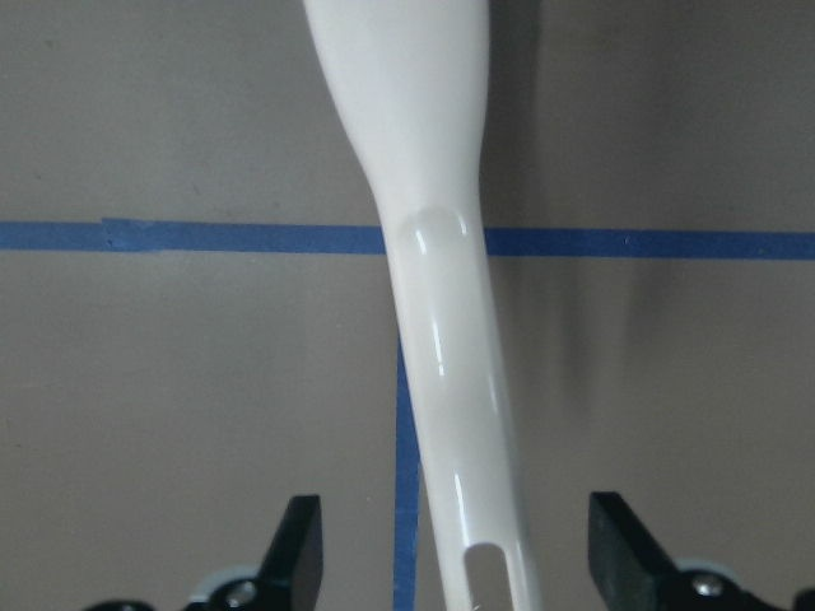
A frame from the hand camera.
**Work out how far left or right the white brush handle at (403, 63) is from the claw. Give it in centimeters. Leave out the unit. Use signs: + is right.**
-1.3

